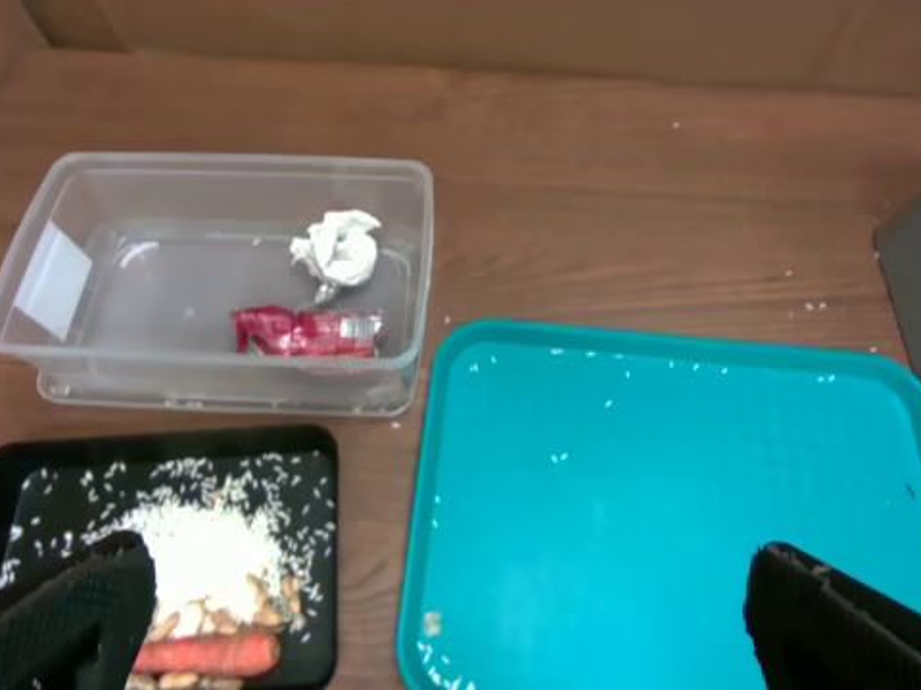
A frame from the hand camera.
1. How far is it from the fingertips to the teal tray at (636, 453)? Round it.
Approximately 43 cm.
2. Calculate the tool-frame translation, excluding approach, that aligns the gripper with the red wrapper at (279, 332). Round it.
14 cm left / 14 cm down.
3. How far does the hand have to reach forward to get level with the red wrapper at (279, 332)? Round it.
Approximately 39 cm.
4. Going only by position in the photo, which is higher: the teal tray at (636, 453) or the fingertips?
The teal tray at (636, 453).
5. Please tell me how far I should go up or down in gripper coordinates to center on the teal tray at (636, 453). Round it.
22 cm down.
